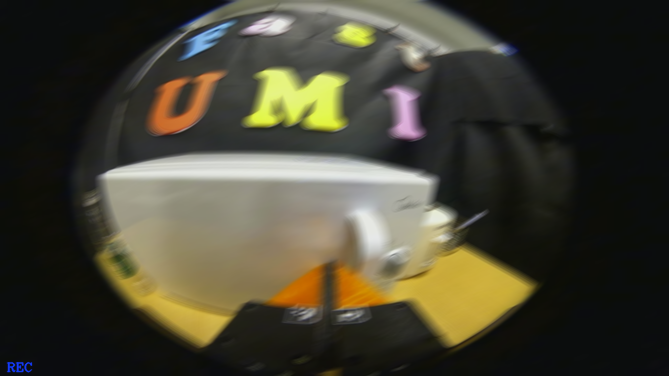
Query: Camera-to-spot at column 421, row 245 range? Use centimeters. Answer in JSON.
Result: {"answer_cm": 24.0}
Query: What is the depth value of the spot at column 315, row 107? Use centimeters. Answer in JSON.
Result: {"answer_cm": 51.4}
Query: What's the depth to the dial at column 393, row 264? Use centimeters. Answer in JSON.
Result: {"answer_cm": 14.7}
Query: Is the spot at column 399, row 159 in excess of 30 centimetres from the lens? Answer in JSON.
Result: {"answer": true}
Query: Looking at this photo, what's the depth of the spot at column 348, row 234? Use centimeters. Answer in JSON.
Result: {"answer_cm": 12.9}
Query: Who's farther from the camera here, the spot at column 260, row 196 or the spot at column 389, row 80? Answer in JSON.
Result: {"answer": "spot at column 389, row 80"}
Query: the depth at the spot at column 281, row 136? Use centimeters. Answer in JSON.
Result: {"answer_cm": 49.8}
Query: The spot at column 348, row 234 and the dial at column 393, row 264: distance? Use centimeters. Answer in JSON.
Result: {"answer_cm": 6.9}
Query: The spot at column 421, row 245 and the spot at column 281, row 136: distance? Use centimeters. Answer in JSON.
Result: {"answer_cm": 50.8}
